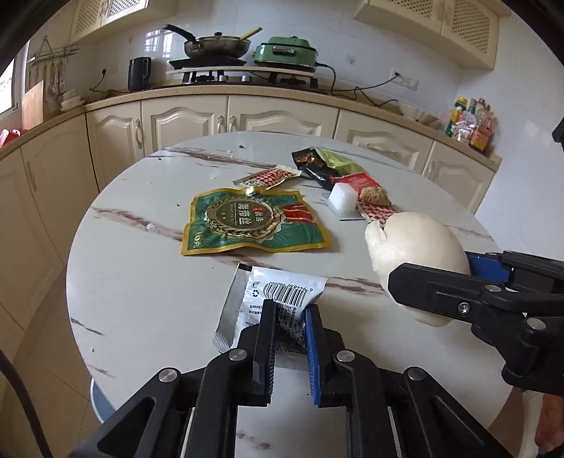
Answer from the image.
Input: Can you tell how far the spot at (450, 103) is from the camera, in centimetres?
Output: approx. 113.1 cm
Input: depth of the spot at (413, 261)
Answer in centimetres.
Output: approx. 9.9 cm
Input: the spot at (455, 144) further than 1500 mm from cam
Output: no
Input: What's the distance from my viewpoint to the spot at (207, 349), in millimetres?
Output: approx. 142 mm
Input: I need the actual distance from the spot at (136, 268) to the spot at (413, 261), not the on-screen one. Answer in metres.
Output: approx. 0.213 m
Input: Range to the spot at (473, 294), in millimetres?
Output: approx. 73 mm
